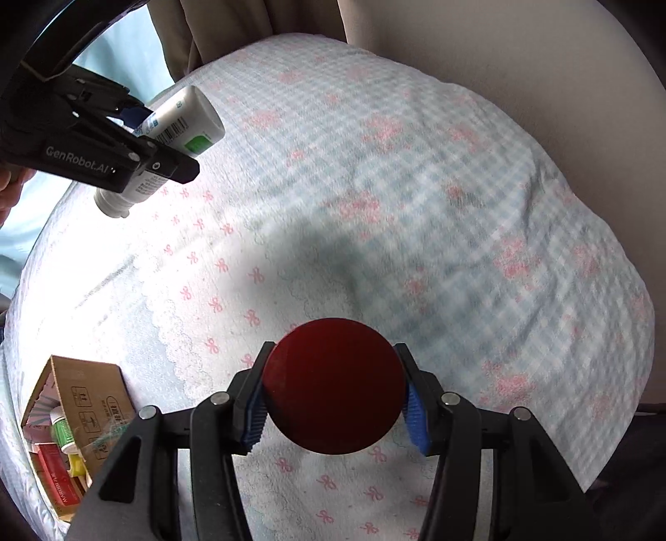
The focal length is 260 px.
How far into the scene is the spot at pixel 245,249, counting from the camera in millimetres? I'd estimate 227 millimetres.
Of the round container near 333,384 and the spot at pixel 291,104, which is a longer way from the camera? The spot at pixel 291,104, it's more distant.
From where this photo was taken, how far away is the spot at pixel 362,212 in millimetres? Somewhere near 220 millimetres.
